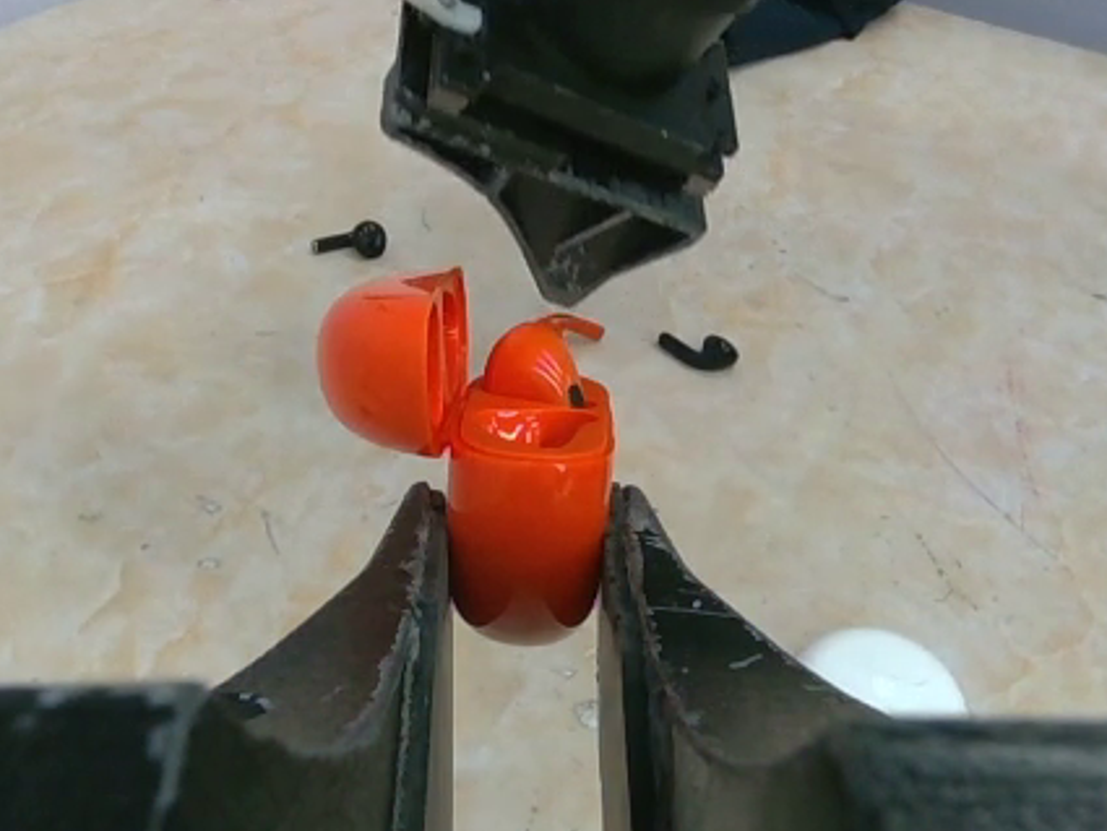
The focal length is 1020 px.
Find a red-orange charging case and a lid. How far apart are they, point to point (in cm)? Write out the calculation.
Red-orange charging case: at (524, 433), depth ≈ 12.6 cm
Lid: at (397, 334), depth ≈ 11.9 cm
Gap across the image ≈ 1.9 cm
Depth gap = 12.6 − 11.9 = 0.7 cm
Distance = √(gap across the image² + depth gap²) = √(1.9² + 0.7²) = 2.0 cm
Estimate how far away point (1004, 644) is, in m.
0.313
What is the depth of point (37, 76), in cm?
57.0
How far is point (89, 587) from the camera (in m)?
0.316
